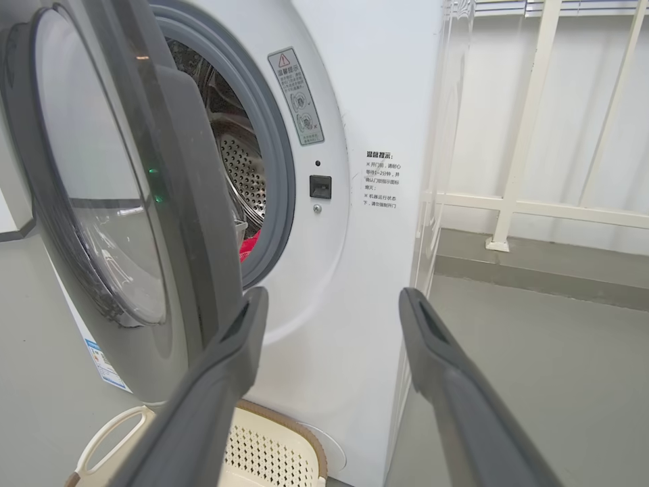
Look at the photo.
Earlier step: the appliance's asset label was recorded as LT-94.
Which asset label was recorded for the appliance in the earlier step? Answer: LT-94
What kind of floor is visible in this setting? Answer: The floor is smooth and grey.
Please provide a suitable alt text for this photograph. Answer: A gripper faces an open front-loading washing machine with a basket below it.
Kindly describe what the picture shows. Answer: The picture shows two dark gripper fingers in front of a white front-loading washing machine whose round door is open, with something red inside the drum, a cream perforated basket below, and a white railing to the right.
I want the one farther from the camera, the spot at pixel [538, 393] or the washing machine at [357, 270]. Answer: spot at pixel [538, 393]
The spot at pixel [298, 32] and the spot at pixel [270, 461]: which of them is farther from the lens? Answer: spot at pixel [270, 461]
